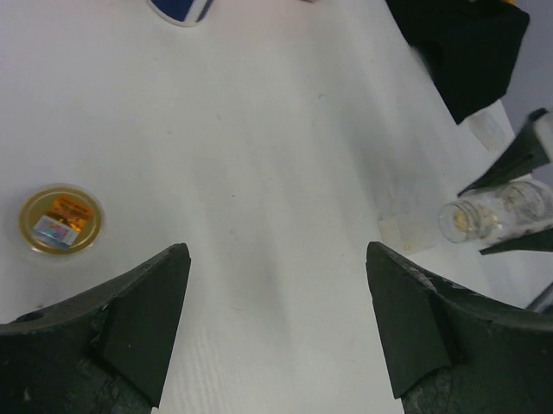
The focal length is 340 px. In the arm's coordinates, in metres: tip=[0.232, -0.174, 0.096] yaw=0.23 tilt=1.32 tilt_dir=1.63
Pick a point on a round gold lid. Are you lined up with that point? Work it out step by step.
Round gold lid: at (60, 219)
Where the gripper would land if it went straight down: (203, 278)
Error right in the image ~ -0.083 m
Error up in the image ~ 0.019 m
Image right, in the arm's axes = (cos(yaw), sin(yaw)) = (cos(0.23), sin(0.23)) = (0.974, 0.228)
Image up, in the arm's axes = (-sin(yaw), cos(yaw)) = (-0.228, 0.974)
Move = error right * image right + error up * image up = -0.083 * (0.974, 0.228) + 0.019 * (-0.228, 0.974) = (-0.085, 0.000) m
Target = tip + move = (0.232, -0.174) + (-0.085, 0.000) = (0.147, -0.174) m
Length of the move = sqrt((-0.085)**2 + 0.000**2) = 0.085 m
Lined up (within 0.02 m)? 0.085 >= 0.02, so no
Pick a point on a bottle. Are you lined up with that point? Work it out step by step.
Bottle: at (494, 215)
Where the gripper would land if it went straight down: (203, 278)
Error right in the image ~ 0.204 m
Error up in the image ~ 0.054 m
Image right, in the arm's axes = (cos(yaw), sin(yaw)) = (cos(0.23), sin(0.23)) = (0.974, 0.228)
Image up, in the arm's axes = (-sin(yaw), cos(yaw)) = (-0.228, 0.974)
Move = error right * image right + error up * image up = 0.204 * (0.974, 0.228) + 0.054 * (-0.228, 0.974) = (0.186, 0.099) m
Target = tip + move = (0.232, -0.174) + (0.186, 0.099) = (0.418, -0.075) m
Length of the move = sqrt(0.186**2 + 0.099**2) = 0.211 m
Lined up (within 0.02 m)? 0.211 >= 0.02, so no
